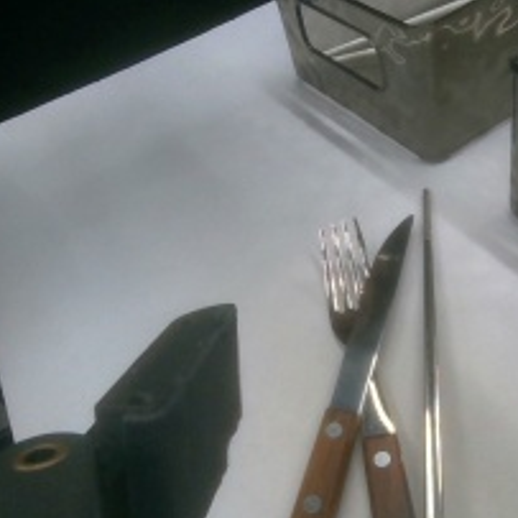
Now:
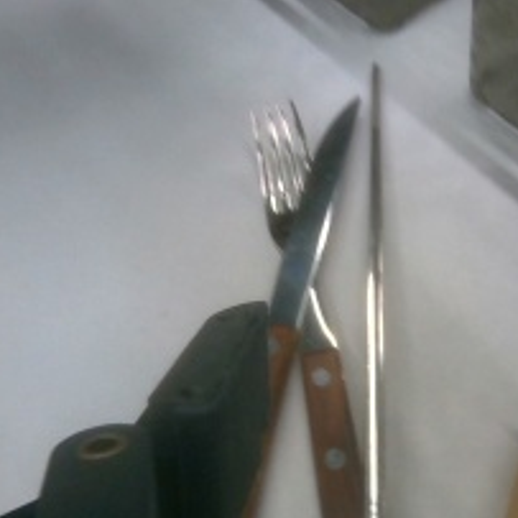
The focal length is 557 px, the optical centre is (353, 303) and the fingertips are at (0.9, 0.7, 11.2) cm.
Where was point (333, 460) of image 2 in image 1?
out of view
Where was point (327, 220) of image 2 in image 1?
[385, 318]
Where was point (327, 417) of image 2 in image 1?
[388, 496]
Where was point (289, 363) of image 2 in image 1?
[352, 447]
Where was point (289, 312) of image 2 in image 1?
[351, 400]
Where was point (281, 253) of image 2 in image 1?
[343, 348]
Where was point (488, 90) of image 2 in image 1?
out of view
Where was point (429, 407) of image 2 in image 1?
[485, 490]
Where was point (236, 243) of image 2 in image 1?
[301, 341]
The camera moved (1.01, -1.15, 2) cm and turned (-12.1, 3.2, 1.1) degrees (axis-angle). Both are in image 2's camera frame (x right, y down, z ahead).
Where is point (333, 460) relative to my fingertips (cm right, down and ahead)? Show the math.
In image 1: out of view, so can't triangulate
Depth ≈ 16.8 cm
Right of the camera = (x - centre x) * depth / focal length = (333 - 353) * 16.8 / 557 = -0.6 cm
Down from the camera = (y - centre y) * depth / focal length = (460 - 303) * 16.8 / 557 = 4.7 cm
Offset = (right, down, depth) - fingertips = (-0.6, 4.7, 16.8) - (0.9, 0.7, 11.2) = (-1.5, 4.0, 5.6) cm
Between the fingers? no
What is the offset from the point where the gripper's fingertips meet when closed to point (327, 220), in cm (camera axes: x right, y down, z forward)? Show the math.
In image 1: (385, 318)
Lens distortion: small
With the camera's turn undone = (385, 318) rotated by (12.1, -3.2, -1.1) degrees = (353, 199)
Parallax in x = 353 - 327 = 26 px
Pixels from centre = 353 - 353 = 0 px
Depth = (focal length * move right - pixels from centre * move ahead) / parallax = (557 * 1.01 - 0 * 2) / 26 = (562.57 - 0) / 26 = 562.57 / 26 = 21.6 cm
Right of the camera = (x - centre x) * depth / focal length = (327 - 353) * 21.6 / 557 = -1.0 cm
Down from the camera = (y - centre y) * depth / focal length = (220 - 303) * 21.6 / 557 = -3.2 cm
Offset = (right, down, depth) - fingertips = (-1.0, -3.2, 21.6) - (0.9, 0.7, 11.2) = (-1.9, -3.9, 10.4) cm
Between the fingers? no
